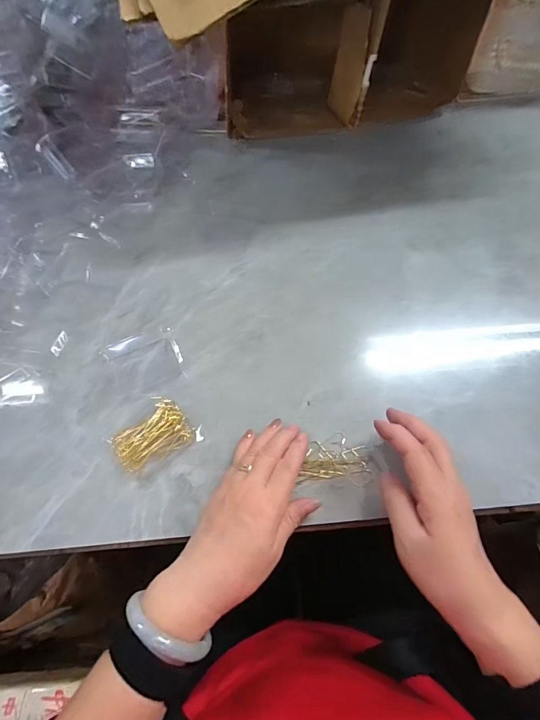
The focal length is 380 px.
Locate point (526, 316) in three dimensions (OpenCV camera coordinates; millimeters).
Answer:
(294, -50, 435)

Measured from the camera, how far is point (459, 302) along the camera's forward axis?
0.447 meters

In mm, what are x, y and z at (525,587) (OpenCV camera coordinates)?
(268, 239, 399)

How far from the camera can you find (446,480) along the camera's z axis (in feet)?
0.935

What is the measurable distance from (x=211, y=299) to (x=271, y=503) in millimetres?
251

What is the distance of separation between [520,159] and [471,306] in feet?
0.913

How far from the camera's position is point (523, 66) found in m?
0.610

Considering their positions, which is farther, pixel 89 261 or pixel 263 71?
pixel 263 71

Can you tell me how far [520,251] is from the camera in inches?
18.74

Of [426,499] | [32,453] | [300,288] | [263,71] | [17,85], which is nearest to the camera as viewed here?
[426,499]

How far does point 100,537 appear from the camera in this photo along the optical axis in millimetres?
342

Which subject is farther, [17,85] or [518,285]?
[17,85]

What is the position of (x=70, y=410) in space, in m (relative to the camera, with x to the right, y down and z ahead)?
(-0.208, 0.053, 0.397)

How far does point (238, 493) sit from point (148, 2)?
0.448 meters

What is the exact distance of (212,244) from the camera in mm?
493

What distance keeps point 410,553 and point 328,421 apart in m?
0.142

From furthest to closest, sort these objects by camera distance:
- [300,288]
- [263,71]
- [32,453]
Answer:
[263,71] → [300,288] → [32,453]

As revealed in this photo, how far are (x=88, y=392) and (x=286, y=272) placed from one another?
0.865ft

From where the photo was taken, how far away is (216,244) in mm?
493

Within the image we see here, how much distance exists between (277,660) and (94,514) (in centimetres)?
21.5

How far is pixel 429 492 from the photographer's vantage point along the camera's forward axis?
0.912ft

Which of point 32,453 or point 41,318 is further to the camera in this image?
point 41,318

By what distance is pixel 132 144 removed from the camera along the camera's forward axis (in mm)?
579
